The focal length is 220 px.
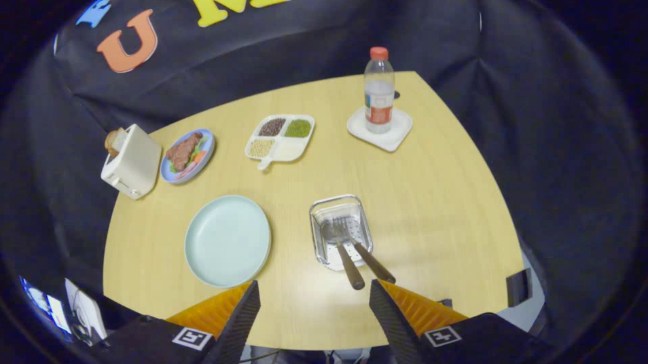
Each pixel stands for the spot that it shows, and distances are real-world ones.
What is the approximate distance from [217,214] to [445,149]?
519mm

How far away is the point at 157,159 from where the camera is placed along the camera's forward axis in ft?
1.84

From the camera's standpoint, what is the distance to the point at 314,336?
0.848 ft

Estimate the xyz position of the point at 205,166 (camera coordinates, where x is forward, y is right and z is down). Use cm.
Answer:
(53.5, -32.3, -5.3)

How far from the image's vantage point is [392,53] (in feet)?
2.13

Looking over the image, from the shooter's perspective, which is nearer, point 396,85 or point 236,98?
point 396,85

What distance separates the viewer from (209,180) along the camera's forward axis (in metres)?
0.50

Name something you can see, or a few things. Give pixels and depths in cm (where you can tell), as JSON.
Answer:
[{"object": "wire cutlery holder", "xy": [341, 231]}, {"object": "plate", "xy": [227, 240], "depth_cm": 38.4}, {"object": "counter", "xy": [436, 201], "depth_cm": 36.2}]

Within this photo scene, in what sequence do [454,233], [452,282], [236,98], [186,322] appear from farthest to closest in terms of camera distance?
[236,98], [454,233], [452,282], [186,322]

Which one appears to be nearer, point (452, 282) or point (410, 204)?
point (452, 282)

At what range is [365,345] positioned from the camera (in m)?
0.24

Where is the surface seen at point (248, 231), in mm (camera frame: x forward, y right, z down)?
(385, -141, 107)

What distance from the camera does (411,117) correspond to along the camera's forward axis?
0.50m

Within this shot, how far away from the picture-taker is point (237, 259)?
35.7 cm

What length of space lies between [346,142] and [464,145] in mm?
280

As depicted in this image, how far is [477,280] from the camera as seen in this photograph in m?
0.26

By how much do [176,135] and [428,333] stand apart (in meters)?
0.92

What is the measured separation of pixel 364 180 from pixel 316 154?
13.1 centimetres
